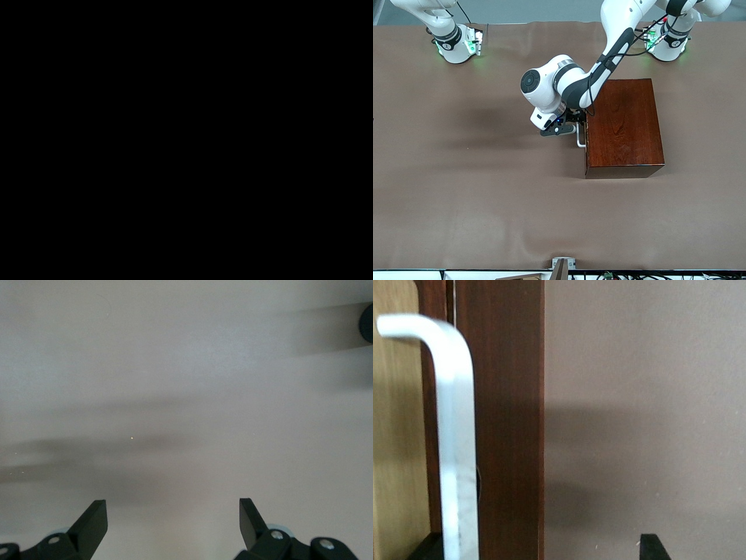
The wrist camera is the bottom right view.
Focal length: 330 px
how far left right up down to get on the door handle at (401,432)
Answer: 5.4 cm left, 6.3 cm up.
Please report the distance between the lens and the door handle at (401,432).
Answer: ~12.9 cm.
